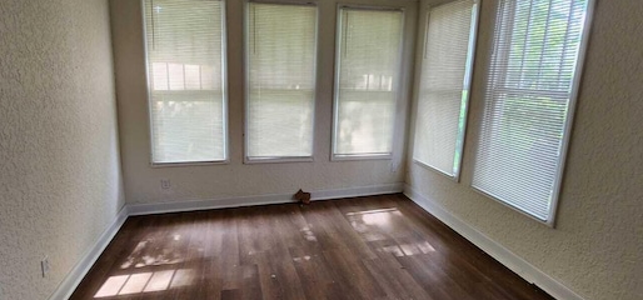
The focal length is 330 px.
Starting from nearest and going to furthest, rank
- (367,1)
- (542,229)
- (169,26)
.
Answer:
(542,229), (169,26), (367,1)

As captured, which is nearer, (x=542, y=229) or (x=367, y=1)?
(x=542, y=229)

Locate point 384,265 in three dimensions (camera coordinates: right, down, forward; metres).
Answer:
(0.46, 0.87, 2.55)

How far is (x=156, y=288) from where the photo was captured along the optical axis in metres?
2.09

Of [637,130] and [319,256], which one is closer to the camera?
[637,130]

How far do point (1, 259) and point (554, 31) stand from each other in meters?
3.28

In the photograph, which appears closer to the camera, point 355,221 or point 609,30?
point 609,30

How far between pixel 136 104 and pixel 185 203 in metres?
1.09

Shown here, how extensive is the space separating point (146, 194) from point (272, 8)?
2.21 metres

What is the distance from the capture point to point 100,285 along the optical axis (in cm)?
207

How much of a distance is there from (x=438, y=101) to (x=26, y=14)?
3.20 meters

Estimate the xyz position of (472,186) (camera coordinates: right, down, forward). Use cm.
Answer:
(129, 31, 297)

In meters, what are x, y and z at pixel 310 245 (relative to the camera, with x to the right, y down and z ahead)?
(-0.10, 0.80, 2.77)

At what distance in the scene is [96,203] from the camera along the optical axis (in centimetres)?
239

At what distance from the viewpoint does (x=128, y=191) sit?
3.06m

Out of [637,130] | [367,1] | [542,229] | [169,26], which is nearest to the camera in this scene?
[637,130]

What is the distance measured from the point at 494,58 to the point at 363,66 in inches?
49.6

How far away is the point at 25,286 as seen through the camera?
1.56 meters

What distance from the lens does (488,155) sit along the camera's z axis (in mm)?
2761

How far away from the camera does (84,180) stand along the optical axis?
2.17 m

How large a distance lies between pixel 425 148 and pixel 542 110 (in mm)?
1354

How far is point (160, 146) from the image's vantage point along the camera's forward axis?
3053mm

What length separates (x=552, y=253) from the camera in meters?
2.33
